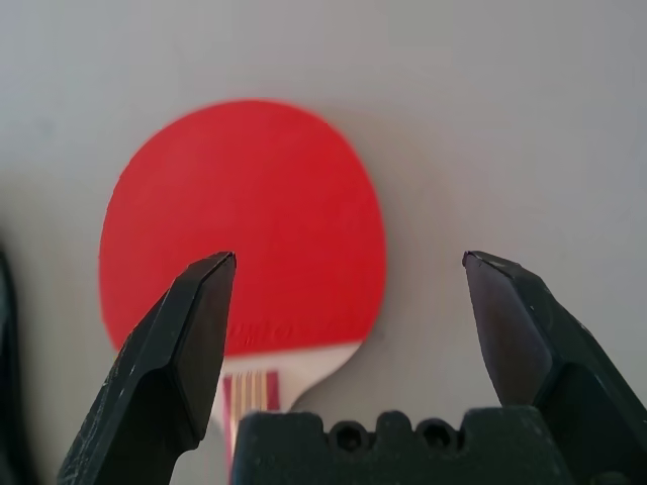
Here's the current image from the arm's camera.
Estimate how far from the lens the point at (374,285) is. Answer in a sentence.
The point at (374,285) sits 19.0 cm from the camera.
Distance between the point at (26,468) and the point at (433,128) please
Answer in a sentence.
The 3D distance between the point at (26,468) and the point at (433,128) comes to 26.6 cm.
what is distance between the point at (326,142) and the point at (146,350)
Answer in a sentence.
Taking depth into account, the point at (326,142) and the point at (146,350) are 16.0 cm apart.
Estimate the real-world distance between the point at (374,285) and the point at (433,169). Answer in a sentence.
The actual distance between the point at (374,285) and the point at (433,169) is close to 8.1 cm.
Compute the depth of the point at (146,350) in camera coordinates. Answer in a sentence.
The range from the camera to the point at (146,350) is 7.8 cm.
Looking at this photo, what's the depth of the point at (326,142)? Answer in a sentence.
The z-distance from the camera to the point at (326,142) is 21.4 cm.
What's the depth to the point at (433,128)? Answer in a sentence.
Along the camera's viewing axis, the point at (433,128) is 23.4 cm out.
How far does the camera sit from the point at (433,169)? Answer in a sentence.
In this image, the depth of the point at (433,169) is roughly 22.5 cm.
